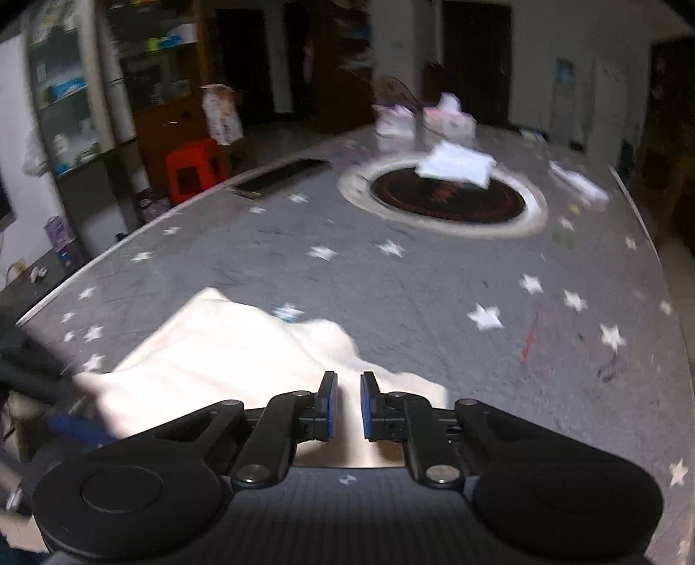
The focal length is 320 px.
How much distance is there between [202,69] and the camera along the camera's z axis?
1.720 m

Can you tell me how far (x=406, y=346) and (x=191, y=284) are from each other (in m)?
0.211

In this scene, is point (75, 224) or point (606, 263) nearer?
point (606, 263)

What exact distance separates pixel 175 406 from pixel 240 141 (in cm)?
236.1

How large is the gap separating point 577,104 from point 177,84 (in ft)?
14.811

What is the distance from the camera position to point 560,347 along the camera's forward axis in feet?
0.684

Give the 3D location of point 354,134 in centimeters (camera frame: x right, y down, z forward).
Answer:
(1.9, -41.4, 72.8)

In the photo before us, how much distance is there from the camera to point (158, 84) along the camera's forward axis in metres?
1.586

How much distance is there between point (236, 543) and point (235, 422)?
0.043 meters

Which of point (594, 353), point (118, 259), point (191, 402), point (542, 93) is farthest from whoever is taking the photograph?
point (542, 93)

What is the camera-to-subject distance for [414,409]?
8.5cm

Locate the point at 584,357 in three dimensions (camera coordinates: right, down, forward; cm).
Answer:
(18.3, 4.3, 19.8)

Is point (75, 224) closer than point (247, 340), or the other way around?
point (247, 340)

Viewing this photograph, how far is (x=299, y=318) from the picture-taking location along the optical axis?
0.249 metres

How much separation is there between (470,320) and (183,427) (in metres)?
0.215

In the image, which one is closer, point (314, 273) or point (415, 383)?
point (415, 383)

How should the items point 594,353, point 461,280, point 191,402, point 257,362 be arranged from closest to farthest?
point 191,402 < point 257,362 < point 594,353 < point 461,280

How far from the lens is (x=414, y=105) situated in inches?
131.32

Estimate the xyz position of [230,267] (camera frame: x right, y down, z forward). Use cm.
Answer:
(-11.6, -3.4, 30.8)

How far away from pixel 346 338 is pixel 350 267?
117mm

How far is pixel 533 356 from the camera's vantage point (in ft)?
0.672

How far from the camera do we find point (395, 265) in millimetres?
294

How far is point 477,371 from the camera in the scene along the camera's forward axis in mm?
201
